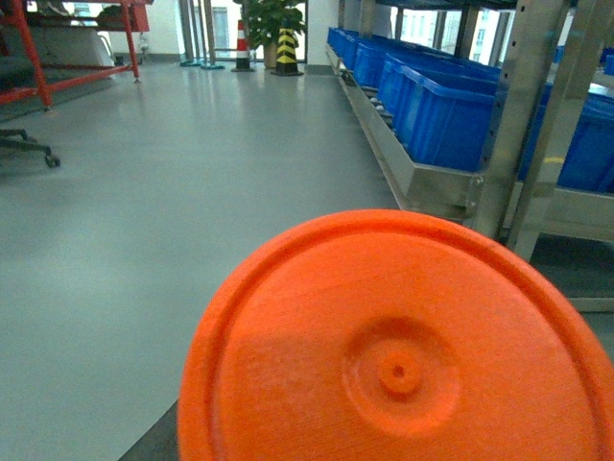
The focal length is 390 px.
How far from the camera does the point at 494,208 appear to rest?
772 mm

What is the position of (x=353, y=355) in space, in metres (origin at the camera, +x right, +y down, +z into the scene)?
(0.008, 0.024, 0.079)

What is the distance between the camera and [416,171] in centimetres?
78.3

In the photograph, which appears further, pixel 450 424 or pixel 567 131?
pixel 567 131

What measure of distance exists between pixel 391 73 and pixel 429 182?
2.025 feet

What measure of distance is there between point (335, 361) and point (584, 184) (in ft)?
3.31

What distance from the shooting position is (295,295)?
0.274ft

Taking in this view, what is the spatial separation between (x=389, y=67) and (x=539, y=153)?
74.1 centimetres

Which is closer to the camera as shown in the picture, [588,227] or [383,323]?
[383,323]

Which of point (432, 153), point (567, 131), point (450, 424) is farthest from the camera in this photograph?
point (432, 153)

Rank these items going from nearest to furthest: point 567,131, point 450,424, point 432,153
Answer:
point 450,424 < point 567,131 < point 432,153

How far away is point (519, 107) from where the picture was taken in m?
0.68

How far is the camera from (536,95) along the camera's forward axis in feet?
2.21

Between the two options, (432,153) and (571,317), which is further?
(432,153)

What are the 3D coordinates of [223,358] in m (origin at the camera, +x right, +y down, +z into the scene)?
(-0.019, 0.025, 0.080)

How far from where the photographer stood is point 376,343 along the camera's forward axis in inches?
3.12

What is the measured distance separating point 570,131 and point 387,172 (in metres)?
0.43

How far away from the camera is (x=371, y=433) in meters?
0.07

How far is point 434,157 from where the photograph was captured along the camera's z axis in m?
0.83

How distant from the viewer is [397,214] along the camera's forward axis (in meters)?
0.09

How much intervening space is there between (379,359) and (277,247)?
0.03 meters

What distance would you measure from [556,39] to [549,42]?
26 mm

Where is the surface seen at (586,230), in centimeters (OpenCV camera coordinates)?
(62.4, -1.9, 87.9)
